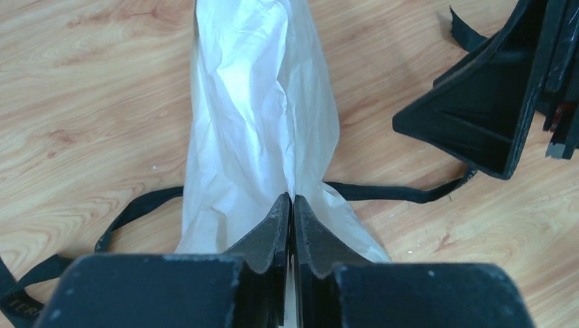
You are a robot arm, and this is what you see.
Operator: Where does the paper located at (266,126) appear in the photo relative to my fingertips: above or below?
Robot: In the photo, the paper located at (266,126) is above the fingertips.
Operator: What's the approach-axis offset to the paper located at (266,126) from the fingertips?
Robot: It's 1.5 inches.
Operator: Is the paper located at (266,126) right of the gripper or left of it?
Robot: Should be left.
